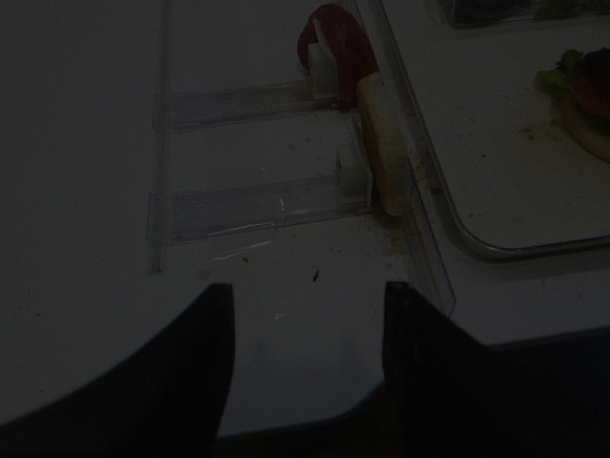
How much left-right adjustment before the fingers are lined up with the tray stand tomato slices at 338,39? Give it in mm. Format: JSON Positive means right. {"right_mm": 25}
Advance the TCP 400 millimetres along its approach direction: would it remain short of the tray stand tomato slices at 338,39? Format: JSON {"estimate": false}
